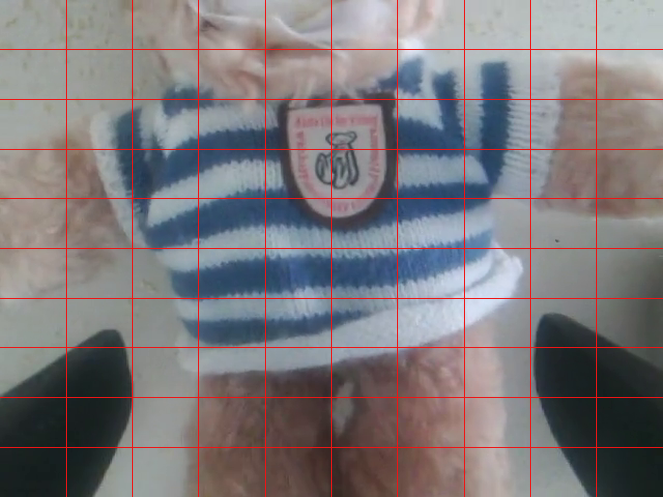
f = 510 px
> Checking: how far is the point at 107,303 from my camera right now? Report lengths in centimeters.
about 21.8 centimetres
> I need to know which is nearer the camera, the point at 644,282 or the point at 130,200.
the point at 130,200
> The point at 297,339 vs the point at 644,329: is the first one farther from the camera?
no
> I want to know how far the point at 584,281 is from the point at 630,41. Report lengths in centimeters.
about 11.2 centimetres
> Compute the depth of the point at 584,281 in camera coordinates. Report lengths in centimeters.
about 25.3 centimetres
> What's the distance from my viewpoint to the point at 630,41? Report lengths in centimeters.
about 23.0 centimetres
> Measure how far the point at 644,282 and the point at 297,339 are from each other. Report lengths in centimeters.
about 20.9 centimetres
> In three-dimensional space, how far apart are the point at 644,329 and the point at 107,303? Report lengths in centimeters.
about 25.7 centimetres
